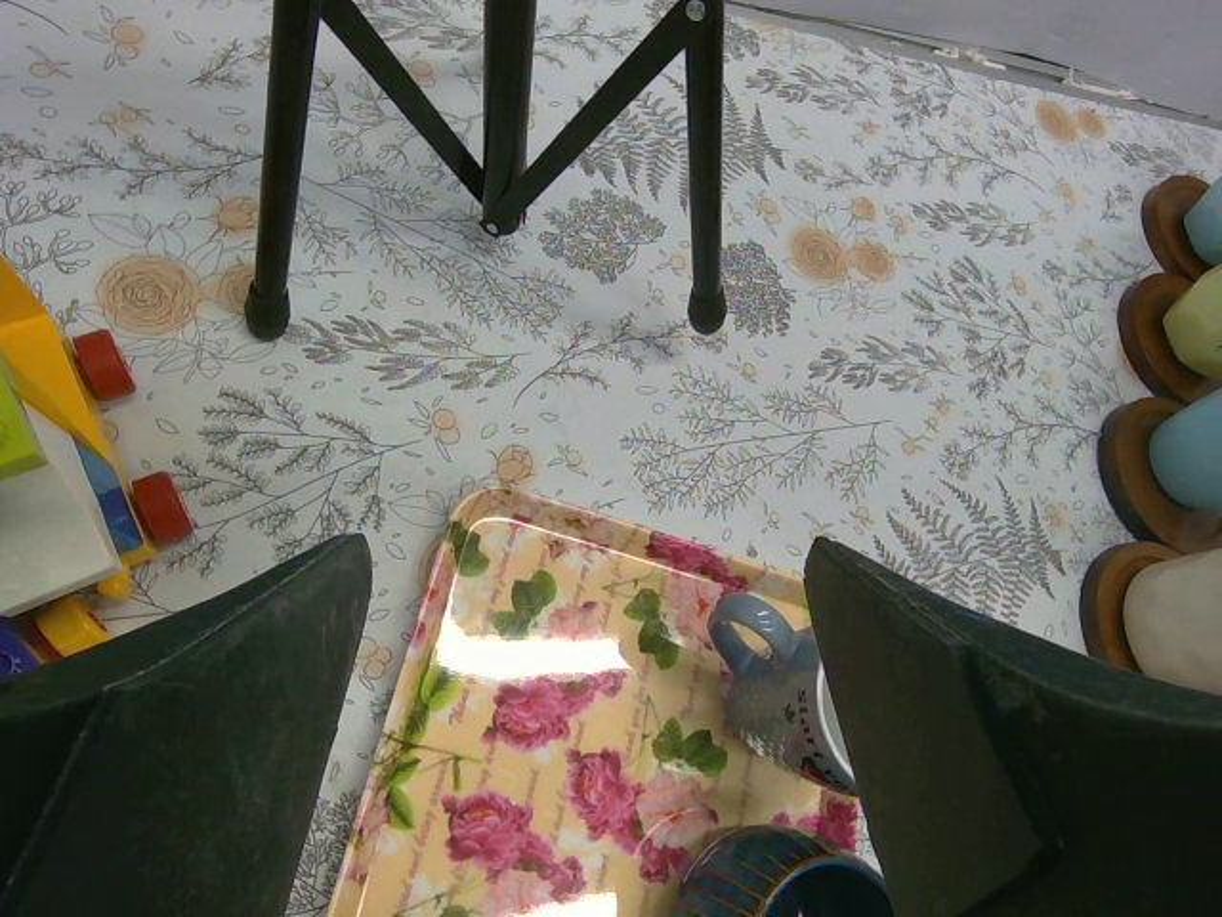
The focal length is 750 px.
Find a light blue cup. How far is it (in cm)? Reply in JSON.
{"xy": [1186, 444], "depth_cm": 45.7}
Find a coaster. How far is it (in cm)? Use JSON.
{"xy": [1165, 205], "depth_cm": 57.5}
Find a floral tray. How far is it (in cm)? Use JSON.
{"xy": [558, 763], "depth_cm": 31.4}
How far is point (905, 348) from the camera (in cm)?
45.4
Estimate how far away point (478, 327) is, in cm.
36.7
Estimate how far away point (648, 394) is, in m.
0.387
